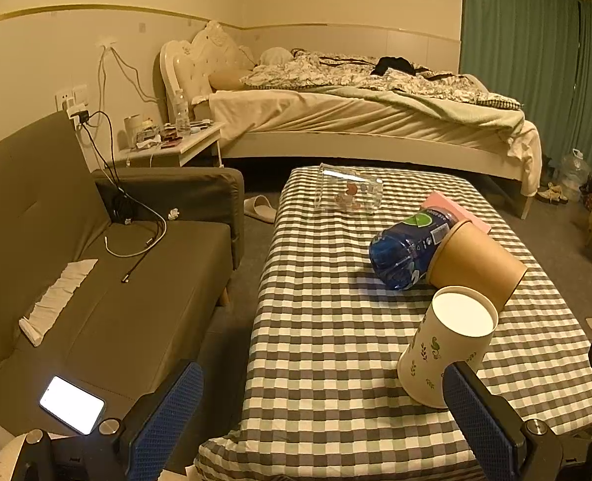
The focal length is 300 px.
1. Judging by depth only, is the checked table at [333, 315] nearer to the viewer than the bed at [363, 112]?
yes
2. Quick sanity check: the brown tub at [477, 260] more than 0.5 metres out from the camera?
no
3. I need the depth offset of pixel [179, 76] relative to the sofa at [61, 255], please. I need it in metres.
0.67
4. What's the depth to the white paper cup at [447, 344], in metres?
0.18
